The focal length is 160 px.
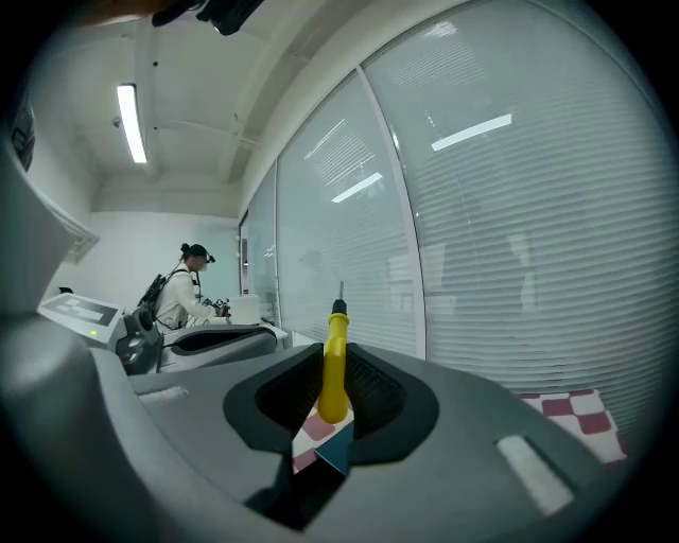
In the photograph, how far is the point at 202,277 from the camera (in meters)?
2.176

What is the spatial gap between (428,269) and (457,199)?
217 mm

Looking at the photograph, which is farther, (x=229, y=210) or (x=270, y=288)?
(x=229, y=210)

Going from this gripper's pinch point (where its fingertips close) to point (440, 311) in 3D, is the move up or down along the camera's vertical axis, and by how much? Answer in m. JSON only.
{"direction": "down", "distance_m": 0.071}

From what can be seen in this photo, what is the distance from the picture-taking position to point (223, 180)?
97.02 inches

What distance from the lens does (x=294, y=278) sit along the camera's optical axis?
1.010 meters

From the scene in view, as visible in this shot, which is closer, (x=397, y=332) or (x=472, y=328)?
(x=472, y=328)

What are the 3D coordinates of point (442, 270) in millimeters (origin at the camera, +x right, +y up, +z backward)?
(292, -8, -405)

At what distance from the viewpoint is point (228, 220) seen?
2499 mm

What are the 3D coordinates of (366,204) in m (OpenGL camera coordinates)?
(0.106, 0.249, -0.591)

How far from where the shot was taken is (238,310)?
43.94 inches

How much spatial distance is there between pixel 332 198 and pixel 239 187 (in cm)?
301.4

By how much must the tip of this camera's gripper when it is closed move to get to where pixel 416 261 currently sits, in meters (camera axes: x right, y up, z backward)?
(0.242, 0.074, -0.353)

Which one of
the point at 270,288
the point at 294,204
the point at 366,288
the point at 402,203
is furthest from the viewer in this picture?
the point at 270,288

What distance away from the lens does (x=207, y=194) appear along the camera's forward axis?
2285 mm

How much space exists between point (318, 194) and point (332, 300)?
1.834 feet

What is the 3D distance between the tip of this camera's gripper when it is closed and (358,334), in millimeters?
572

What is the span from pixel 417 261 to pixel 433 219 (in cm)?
13.5

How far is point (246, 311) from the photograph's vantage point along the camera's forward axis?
45.60 inches

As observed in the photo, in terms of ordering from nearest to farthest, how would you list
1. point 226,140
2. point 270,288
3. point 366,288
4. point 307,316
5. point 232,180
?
1. point 366,288
2. point 307,316
3. point 270,288
4. point 226,140
5. point 232,180

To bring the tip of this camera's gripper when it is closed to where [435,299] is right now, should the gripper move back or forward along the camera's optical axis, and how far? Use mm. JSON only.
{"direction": "forward", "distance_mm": 314}

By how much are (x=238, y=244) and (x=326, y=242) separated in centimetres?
254.9

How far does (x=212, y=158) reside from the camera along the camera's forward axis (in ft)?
6.486

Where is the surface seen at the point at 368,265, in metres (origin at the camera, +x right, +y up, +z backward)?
(0.111, 0.010, -0.594)

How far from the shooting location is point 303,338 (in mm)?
726

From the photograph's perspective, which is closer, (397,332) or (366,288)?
(397,332)

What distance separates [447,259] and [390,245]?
18.7cm
